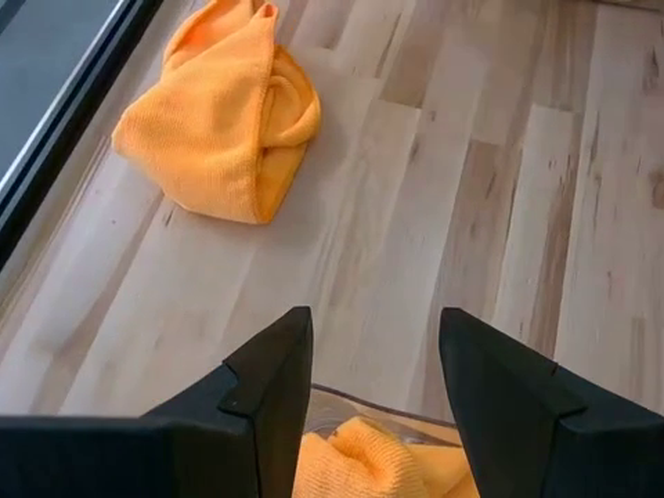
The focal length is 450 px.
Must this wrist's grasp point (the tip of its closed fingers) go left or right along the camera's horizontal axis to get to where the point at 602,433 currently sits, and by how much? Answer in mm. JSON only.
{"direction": "right", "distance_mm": 19}

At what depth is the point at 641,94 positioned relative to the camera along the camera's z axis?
0.375 m

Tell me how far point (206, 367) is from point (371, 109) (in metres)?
0.246

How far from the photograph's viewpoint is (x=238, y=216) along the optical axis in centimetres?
33.2

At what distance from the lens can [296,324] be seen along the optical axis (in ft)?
0.303

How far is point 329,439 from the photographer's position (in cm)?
23.6

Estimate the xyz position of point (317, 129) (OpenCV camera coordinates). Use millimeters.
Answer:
(-12, -97, 366)

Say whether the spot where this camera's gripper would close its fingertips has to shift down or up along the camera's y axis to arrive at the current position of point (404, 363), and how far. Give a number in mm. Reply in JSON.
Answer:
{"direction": "down", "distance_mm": 57}

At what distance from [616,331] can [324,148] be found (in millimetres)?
255

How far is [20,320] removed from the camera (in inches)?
12.95

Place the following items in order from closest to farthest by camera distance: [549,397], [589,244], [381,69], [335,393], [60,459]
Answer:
[60,459]
[549,397]
[335,393]
[589,244]
[381,69]

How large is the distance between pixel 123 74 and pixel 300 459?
371 mm

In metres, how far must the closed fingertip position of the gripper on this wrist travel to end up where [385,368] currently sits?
0.204

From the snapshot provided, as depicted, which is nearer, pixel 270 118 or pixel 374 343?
pixel 374 343

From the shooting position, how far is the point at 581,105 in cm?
37.5

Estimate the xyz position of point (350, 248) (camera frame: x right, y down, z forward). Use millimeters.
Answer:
(14, -1, 337)

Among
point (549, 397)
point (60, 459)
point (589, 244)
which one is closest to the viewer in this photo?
point (60, 459)

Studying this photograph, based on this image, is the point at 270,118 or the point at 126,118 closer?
the point at 126,118

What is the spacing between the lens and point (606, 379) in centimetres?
29.1

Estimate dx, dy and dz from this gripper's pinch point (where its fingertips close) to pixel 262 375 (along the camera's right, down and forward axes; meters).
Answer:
(-0.023, 0.000, -0.040)

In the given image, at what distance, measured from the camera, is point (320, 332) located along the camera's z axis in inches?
12.37

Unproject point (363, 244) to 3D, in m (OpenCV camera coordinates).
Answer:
(0.023, -0.004, 0.338)

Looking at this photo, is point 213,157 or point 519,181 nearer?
point 213,157

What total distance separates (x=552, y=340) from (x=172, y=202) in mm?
302

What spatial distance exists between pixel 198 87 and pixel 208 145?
1.96 inches

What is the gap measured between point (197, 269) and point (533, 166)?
27.5 cm

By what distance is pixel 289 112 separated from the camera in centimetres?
36.3
